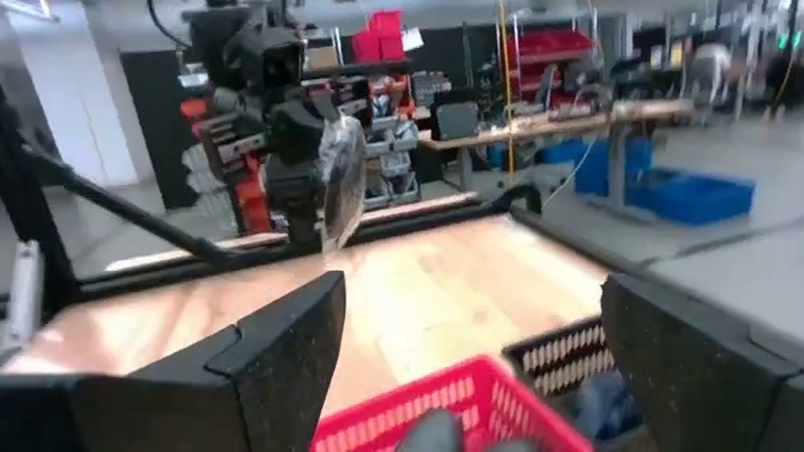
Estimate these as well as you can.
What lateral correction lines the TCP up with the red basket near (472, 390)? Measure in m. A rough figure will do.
0.02 metres right

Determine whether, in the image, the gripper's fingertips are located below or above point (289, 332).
above

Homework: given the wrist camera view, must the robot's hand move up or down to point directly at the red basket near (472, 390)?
down

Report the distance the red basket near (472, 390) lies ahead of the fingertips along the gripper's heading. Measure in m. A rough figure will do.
0.15 metres

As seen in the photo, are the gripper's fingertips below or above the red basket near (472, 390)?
above

